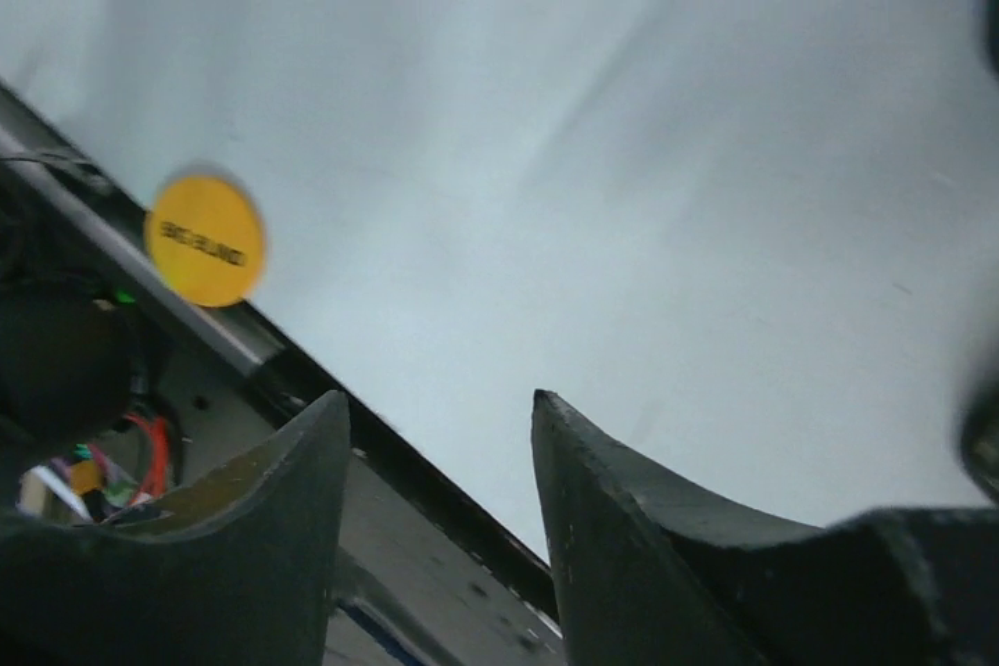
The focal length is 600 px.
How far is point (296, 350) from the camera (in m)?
0.23
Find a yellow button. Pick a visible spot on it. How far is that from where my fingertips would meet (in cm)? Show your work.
Where the fingertips would meet: pixel (439, 404), depth: about 14.9 cm
Yellow button: pixel (201, 228), depth: about 22.0 cm
Ahead = object depth - fingertip depth = 22.0 - 14.9 = 7.1 cm
Right of the fingertips: about -8.8 cm
Down from the fingertips: about -5.7 cm
Distance = sqrt(ahead^2 + right^2 + down^2) = sqrt(7.1^2 + (-8.8)^2 + (-5.7)^2) = 12.7 cm
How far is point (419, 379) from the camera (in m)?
0.22
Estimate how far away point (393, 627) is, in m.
0.24
